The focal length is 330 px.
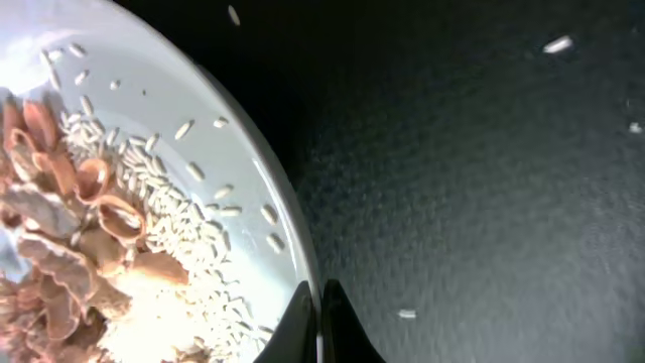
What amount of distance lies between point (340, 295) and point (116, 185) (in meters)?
0.10

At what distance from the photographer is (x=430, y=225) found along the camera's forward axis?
0.12 m

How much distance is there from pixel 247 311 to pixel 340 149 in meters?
0.07

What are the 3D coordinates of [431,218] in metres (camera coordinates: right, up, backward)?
(0.041, -0.013, -0.123)

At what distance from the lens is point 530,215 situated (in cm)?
11.6

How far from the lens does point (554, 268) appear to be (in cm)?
12.0

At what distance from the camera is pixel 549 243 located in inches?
4.63

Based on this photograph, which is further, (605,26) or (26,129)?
(26,129)

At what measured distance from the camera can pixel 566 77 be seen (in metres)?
0.10

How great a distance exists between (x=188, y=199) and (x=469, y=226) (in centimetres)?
10.4

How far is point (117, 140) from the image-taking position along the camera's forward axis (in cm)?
12.2

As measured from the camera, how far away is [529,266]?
12.1cm

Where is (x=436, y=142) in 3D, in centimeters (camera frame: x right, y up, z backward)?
(4.0, 1.4, -11.6)

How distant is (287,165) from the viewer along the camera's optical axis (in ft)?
0.42

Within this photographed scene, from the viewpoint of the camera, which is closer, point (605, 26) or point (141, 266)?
point (605, 26)

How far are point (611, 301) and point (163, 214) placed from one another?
0.556 feet
